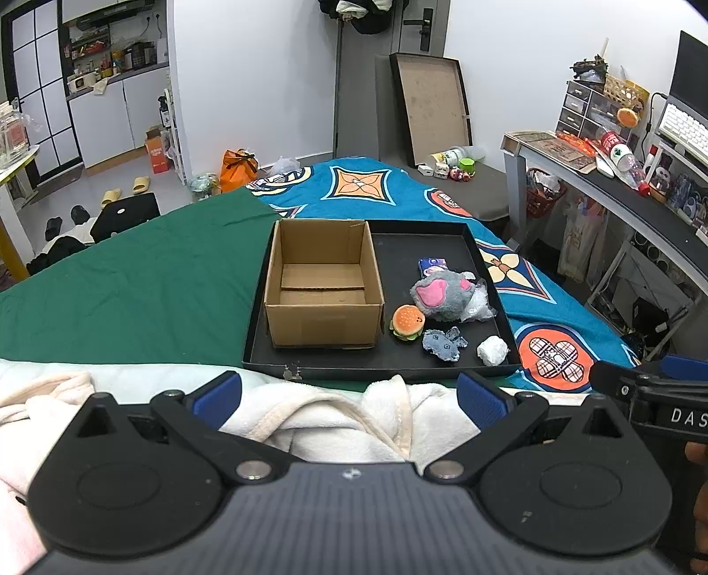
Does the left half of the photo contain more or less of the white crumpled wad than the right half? Less.
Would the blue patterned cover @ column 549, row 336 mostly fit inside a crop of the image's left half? No.
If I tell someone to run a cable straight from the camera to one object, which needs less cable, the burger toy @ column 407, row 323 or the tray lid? The burger toy.
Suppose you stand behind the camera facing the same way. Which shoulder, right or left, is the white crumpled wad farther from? Left.
